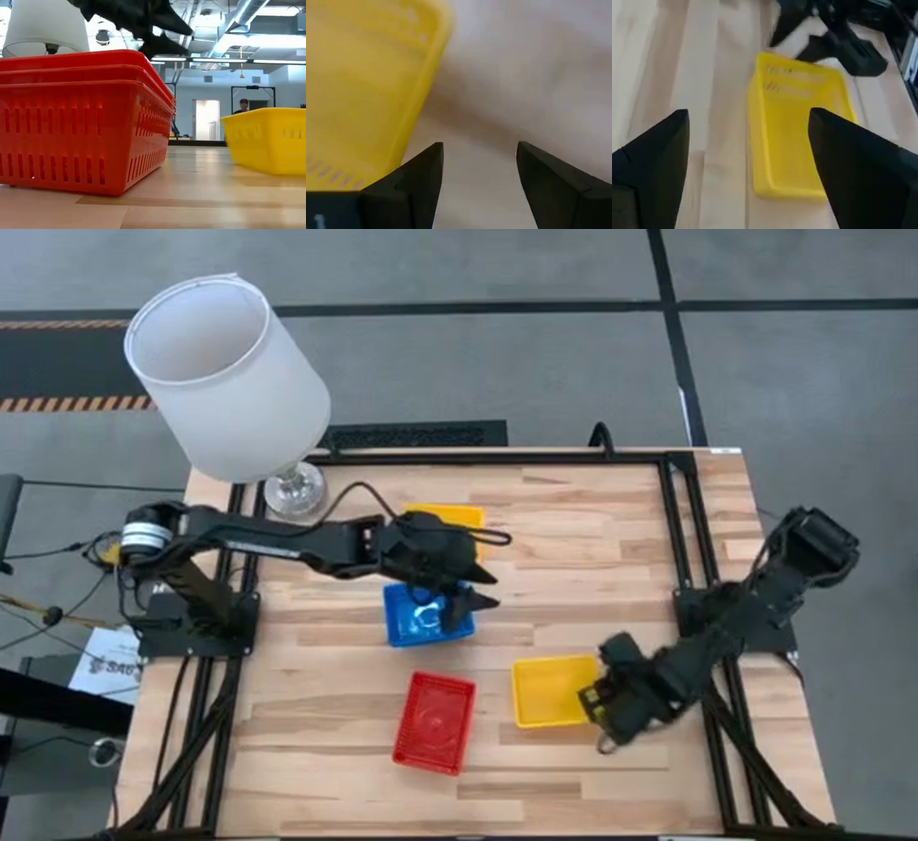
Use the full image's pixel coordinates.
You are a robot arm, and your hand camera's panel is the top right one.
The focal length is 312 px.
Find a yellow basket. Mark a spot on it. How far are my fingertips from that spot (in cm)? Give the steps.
Where the fingertips would meet: pixel (749, 123), depth ~ 11.0 cm
Yellow basket: pixel (794, 123), depth ~ 37.2 cm
Forward = object depth - fingertip depth = 37.2 - 11.0 = 26.2 cm
Right of the fingertips ~ 7.9 cm
Down from the fingertips ~ 4.6 cm
Distance = sqrt(forward**2 + right**2 + down**2) = sqrt(26.2**2 + 7.9**2 + 4.6**2) = 27.7 cm
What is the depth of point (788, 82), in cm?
37.8
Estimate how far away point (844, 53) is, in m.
0.306
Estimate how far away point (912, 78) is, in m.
0.511
